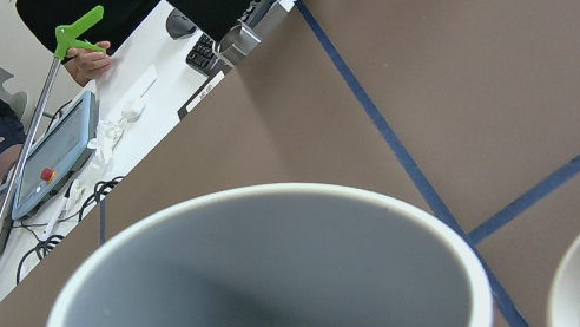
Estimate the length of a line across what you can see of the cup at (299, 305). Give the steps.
Real span ~ 8.4 cm
Endpoints: (54, 305), (490, 305)
Apparent span = 490 - 54 = 436 px
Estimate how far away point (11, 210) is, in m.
1.303
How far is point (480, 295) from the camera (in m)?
0.100
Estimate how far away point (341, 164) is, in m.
0.494
